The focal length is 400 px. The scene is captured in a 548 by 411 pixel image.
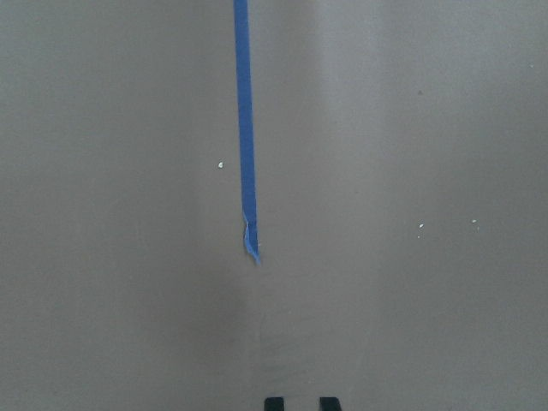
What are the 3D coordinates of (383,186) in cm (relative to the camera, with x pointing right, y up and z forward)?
(7.5, 1.4, 27.3)

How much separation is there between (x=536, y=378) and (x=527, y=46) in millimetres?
226

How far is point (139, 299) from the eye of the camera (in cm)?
27.6

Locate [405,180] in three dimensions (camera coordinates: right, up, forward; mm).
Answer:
(90, 18, 272)

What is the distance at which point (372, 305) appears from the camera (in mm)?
273

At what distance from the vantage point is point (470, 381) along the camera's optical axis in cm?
27.1

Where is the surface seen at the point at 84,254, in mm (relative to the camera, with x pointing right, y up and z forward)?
(-132, -33, 276)

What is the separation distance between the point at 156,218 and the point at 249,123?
9.2 cm

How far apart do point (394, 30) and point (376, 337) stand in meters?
0.211

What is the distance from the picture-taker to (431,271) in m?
0.272

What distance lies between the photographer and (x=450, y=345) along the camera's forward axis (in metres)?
0.272

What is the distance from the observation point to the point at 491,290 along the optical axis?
0.271 m

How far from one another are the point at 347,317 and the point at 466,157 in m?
0.136

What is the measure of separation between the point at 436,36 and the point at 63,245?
0.964ft

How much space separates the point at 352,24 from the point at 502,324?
230 mm

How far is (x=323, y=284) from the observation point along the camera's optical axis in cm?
27.3

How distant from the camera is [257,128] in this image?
0.274 metres

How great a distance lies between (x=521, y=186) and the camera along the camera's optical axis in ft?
0.886
